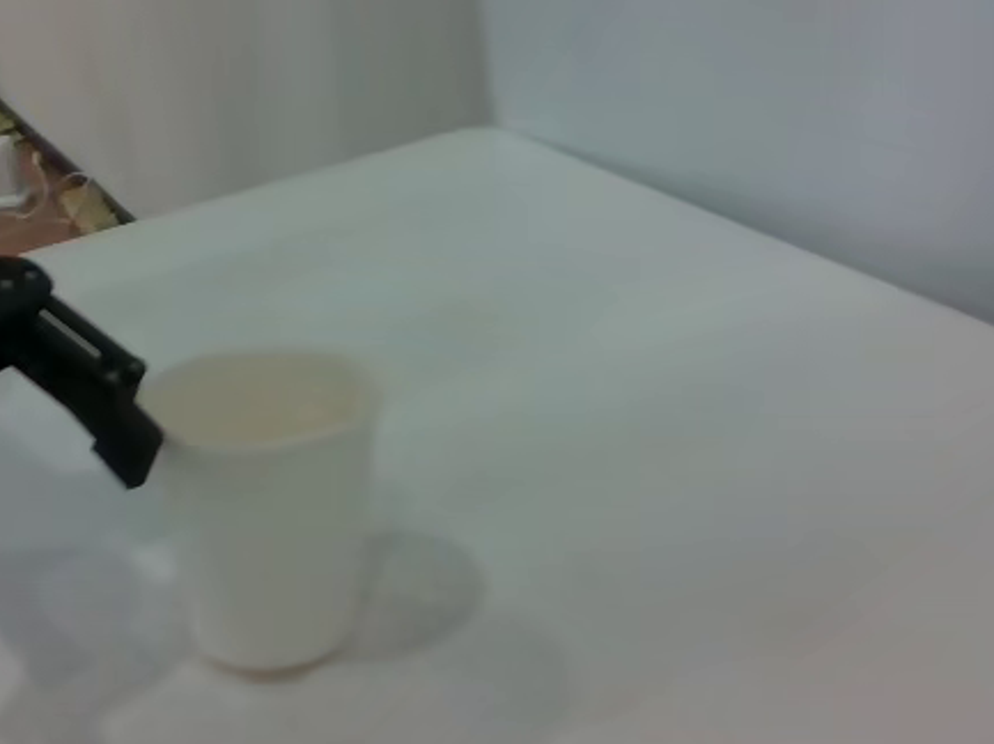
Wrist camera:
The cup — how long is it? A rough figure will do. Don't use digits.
Ten centimetres.
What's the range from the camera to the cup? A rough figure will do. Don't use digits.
Thirty-seven centimetres.
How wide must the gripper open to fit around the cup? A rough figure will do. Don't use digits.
Six centimetres.
